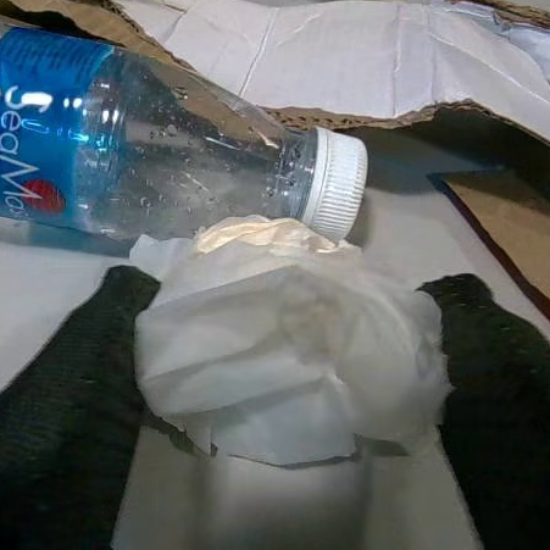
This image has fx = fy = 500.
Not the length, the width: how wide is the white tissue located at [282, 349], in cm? 5.0 cm
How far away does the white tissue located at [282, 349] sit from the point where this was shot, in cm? 7.9 cm
